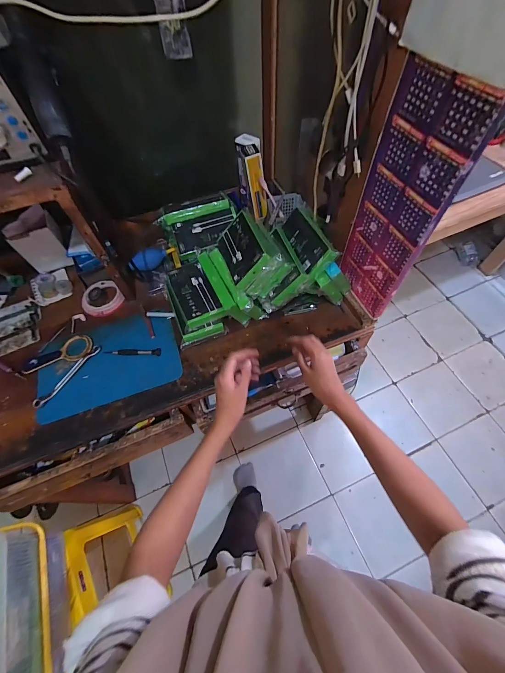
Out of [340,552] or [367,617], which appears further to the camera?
[340,552]

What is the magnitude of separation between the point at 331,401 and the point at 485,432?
1.25m

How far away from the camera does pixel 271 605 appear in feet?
0.78

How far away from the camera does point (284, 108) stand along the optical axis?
711mm

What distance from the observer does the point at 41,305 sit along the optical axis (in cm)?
69.5

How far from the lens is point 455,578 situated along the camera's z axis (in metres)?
0.27

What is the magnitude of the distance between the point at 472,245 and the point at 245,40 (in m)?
1.60

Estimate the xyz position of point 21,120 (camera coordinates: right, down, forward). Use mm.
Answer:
(-342, -321, 426)

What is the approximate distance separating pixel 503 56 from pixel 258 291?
0.43 m

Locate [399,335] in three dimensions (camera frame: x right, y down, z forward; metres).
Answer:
(0.768, -0.004, 1.501)

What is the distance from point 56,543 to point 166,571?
54.8 cm

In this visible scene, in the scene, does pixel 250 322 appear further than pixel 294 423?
No

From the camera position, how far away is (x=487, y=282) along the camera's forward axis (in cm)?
160.9

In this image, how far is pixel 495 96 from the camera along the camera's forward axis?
11.22 inches

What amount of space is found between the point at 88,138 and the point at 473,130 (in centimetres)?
76.4

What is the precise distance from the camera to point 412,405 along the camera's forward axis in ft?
4.41

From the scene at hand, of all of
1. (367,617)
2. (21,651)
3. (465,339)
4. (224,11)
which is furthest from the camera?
(465,339)

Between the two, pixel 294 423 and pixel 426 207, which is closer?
pixel 426 207

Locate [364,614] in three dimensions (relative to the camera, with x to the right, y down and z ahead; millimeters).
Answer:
(72, 180, 186)

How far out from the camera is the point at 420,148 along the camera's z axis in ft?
1.23

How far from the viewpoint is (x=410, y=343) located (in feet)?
4.87

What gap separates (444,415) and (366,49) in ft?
4.54

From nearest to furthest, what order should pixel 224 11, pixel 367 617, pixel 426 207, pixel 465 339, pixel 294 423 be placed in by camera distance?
1. pixel 367 617
2. pixel 426 207
3. pixel 224 11
4. pixel 294 423
5. pixel 465 339
